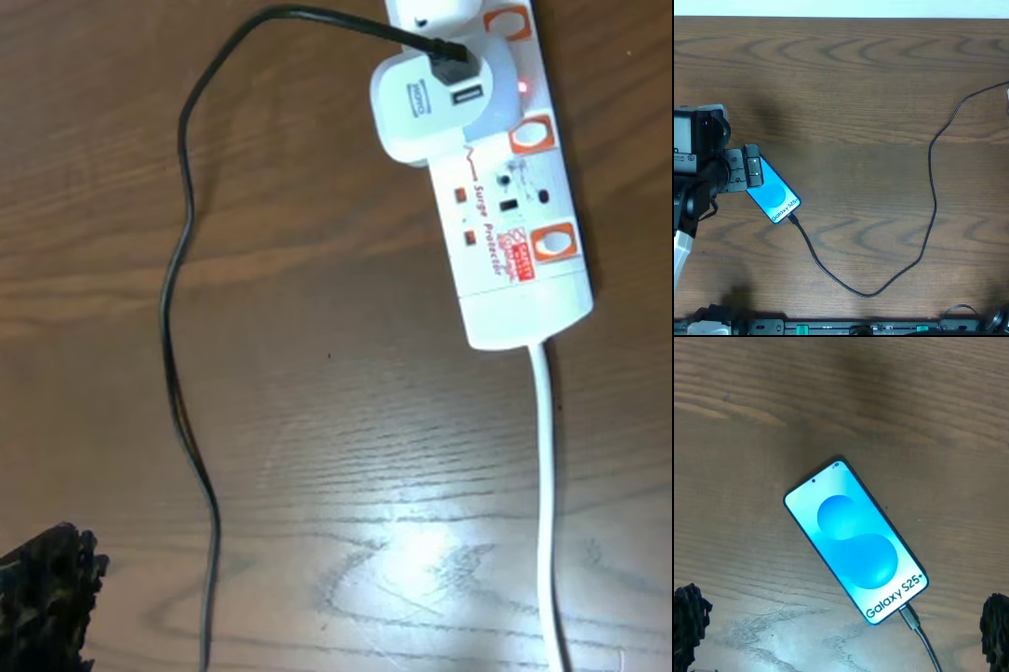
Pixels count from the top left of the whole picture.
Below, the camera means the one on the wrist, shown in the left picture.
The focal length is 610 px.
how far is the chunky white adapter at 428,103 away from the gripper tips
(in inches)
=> roughly 9.0 inches
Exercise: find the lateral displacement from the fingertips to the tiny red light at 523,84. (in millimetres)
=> Should be 73 millimetres to the right.
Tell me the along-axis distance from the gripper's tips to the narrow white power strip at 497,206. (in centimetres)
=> Still 23.1 centimetres.
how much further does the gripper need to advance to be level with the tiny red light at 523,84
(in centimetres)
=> I'd say 24.7 centimetres.
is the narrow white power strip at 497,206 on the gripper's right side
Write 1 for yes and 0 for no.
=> 1
